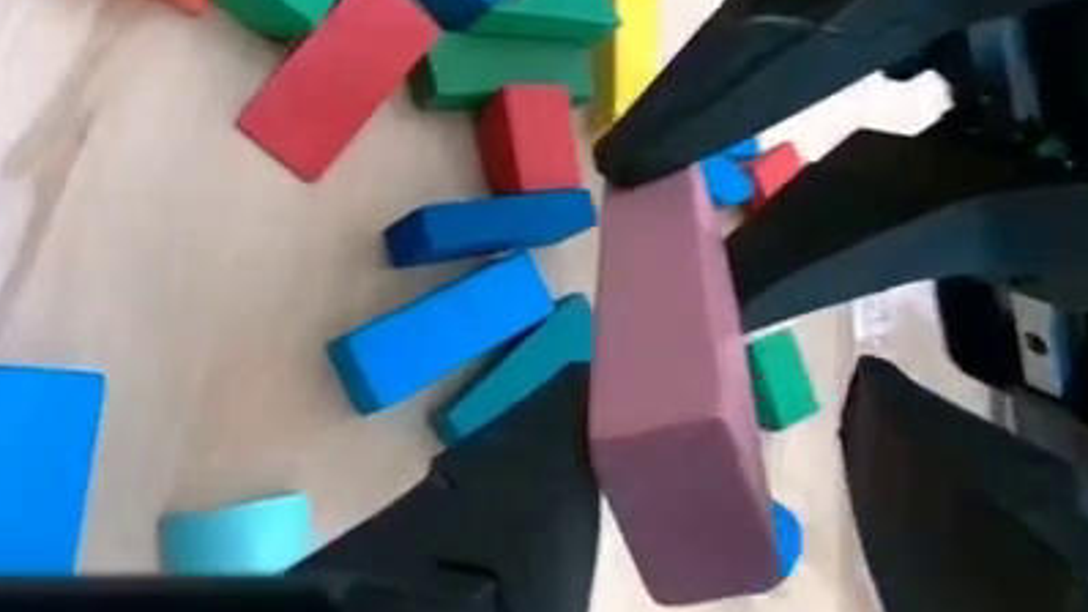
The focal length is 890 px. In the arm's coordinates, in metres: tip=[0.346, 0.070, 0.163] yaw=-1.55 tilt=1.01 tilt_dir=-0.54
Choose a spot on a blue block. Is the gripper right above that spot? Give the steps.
Blue block: at (23, 465)
Where the gripper would land: (271, 526)
Offset right in the picture ~ -0.056 m
Offset up in the picture ~ 0.007 m
Picture right, in the arm's axes = (cos(yaw), sin(yaw)) = (cos(-1.55), sin(-1.55)) = (0.021, -1.000)
Picture up, in the arm's axes = (-sin(yaw), cos(yaw)) = (1.000, 0.021)
Move = offset right * picture right + offset up * picture up = -0.056 * (0.021, -1.000) + 0.007 * (1.000, 0.021) = (0.006, 0.056) m
New position = tip + move = (0.346, 0.070) + (0.006, 0.056) = (0.352, 0.126) m
Distance to move = sqrt(0.006**2 + 0.056**2) = 0.056 m
Lined up (within 0.02 m)? 0.056 >= 0.02, so no
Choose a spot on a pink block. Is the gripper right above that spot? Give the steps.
Pink block: at (673, 405)
Where the gripper would land: (271, 526)
Offset right in the picture ~ -0.018 m, after correcting for the viewing angle (in raw pixels, the point is right of the landing spot)
Offset up in the picture ~ -0.008 m, after correcting for the viewing angle (in raw pixels, the point is above the landing spot)
Picture right, in the arm's axes = (cos(yaw), sin(yaw)) = (cos(-1.55), sin(-1.55)) = (0.021, -1.000)
Picture up, in the arm's axes = (-sin(yaw), cos(yaw)) = (1.000, 0.021)
Move = offset right * picture right + offset up * picture up = -0.018 * (0.021, -1.000) + (-0.008) * (1.000, 0.021) = (-0.008, 0.018) m
New position = tip + move = (0.346, 0.070) + (-0.008, 0.018) = (0.338, 0.088) m
Distance to move = sqrt((-0.008)**2 + 0.018**2) = 0.01970 m
Lined up (within 0.02 m)? 0.01970 < 0.02, so yes
